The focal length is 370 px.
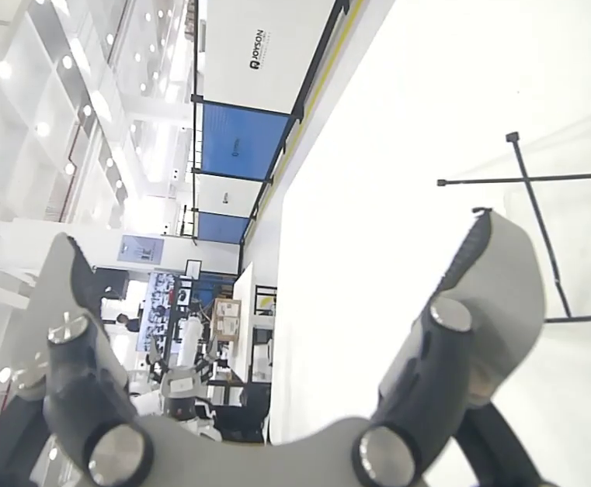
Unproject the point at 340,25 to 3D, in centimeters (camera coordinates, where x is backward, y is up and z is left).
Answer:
(-245.6, 160.0, -33.3)

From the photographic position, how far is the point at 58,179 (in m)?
5.151

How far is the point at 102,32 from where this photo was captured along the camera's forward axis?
15.713 ft

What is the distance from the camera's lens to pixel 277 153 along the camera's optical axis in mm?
3963

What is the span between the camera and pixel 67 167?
5.239 metres

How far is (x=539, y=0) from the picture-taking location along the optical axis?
0.751ft

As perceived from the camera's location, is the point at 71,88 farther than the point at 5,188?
Yes

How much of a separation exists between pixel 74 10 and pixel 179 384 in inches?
216.69

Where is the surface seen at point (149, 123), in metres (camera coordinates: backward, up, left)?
(-5.457, 2.022, 2.390)

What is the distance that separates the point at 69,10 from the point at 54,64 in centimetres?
74.5

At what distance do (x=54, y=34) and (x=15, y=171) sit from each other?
1.937 metres

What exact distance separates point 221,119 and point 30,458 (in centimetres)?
373.4

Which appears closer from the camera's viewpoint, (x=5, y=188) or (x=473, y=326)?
(x=473, y=326)

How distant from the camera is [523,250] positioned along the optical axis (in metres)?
0.093

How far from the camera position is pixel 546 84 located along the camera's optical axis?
0.726ft

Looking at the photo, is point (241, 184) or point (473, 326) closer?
point (473, 326)

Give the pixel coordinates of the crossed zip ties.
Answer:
(530, 191)

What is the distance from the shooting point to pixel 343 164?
0.536 m
